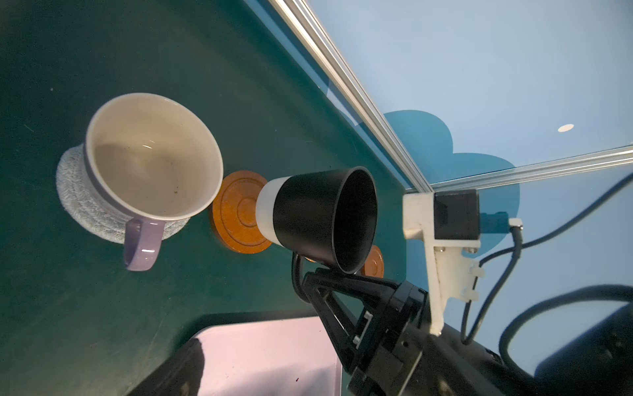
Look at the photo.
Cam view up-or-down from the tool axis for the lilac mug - up
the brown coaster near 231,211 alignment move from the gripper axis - 10.1 centimeters to the left; 3.3 centimeters down
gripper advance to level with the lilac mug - 17.0 centimeters
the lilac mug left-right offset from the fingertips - 16.0 centimeters to the left
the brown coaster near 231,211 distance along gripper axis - 20.0 centimeters
